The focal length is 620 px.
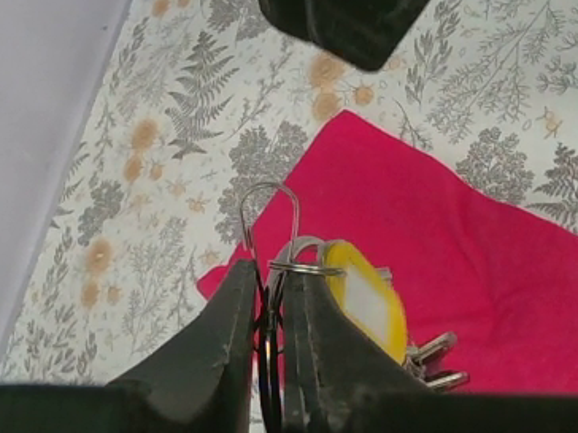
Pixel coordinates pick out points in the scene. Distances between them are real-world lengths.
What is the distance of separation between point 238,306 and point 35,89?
2.382 ft

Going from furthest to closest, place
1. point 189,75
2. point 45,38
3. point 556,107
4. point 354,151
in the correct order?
1. point 45,38
2. point 189,75
3. point 354,151
4. point 556,107

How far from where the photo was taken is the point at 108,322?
650 millimetres

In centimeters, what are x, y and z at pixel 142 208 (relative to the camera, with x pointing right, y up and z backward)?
(-16.0, 0.9, -67.2)

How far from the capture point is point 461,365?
0.424 m

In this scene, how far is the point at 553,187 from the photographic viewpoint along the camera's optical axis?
0.443 meters

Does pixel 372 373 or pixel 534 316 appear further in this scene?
pixel 534 316

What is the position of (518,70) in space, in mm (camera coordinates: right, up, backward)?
(180, 115, -480)

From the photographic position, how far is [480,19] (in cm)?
51.0

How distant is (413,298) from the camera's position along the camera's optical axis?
458 millimetres

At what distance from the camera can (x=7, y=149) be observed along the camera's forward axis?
0.730m

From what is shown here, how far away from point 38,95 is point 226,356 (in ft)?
2.450

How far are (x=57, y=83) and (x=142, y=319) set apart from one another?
0.339m

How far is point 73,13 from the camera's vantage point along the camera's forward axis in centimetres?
76.8

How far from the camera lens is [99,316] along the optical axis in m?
0.660

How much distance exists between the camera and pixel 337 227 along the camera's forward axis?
1.676 feet

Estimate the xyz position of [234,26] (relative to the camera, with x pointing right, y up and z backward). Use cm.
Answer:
(-6.0, 21.0, -67.2)

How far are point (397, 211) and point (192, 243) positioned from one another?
22.5 centimetres

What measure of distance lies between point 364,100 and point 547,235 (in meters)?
0.207

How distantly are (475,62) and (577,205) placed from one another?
14.6 centimetres

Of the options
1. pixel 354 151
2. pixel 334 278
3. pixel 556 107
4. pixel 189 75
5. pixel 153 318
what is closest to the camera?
pixel 334 278

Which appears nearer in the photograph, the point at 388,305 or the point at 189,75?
the point at 388,305
